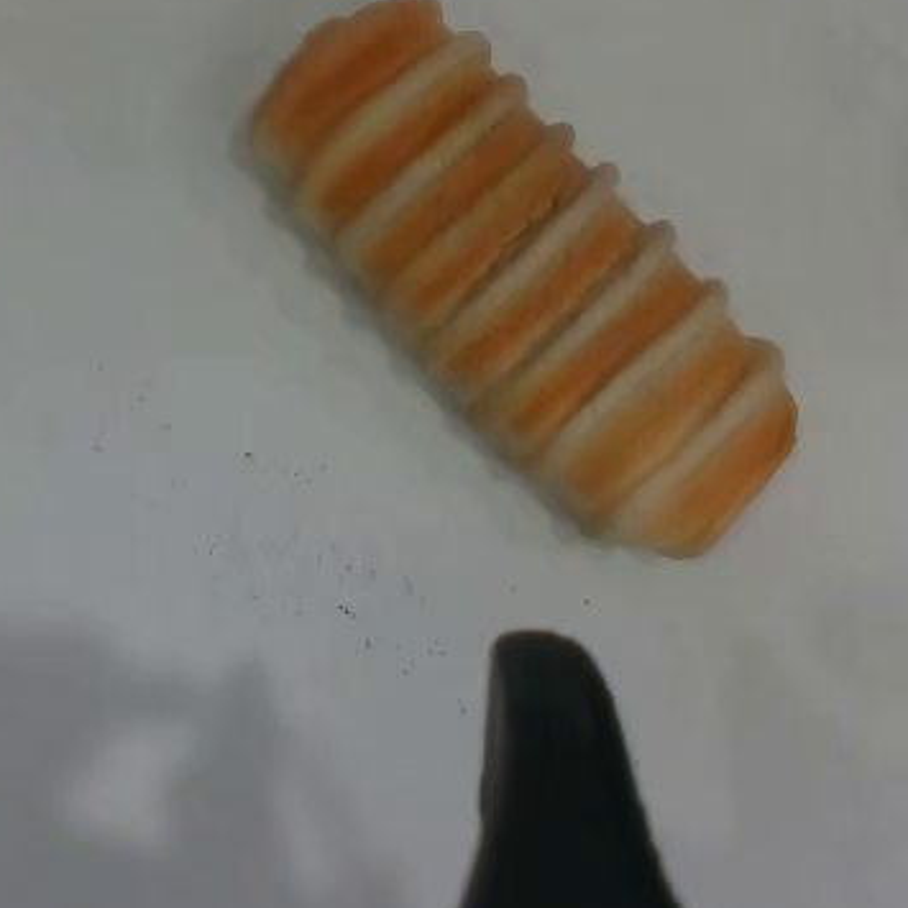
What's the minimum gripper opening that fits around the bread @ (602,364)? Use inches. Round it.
2
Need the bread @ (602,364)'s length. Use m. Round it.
0.13
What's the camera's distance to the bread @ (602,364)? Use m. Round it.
0.31
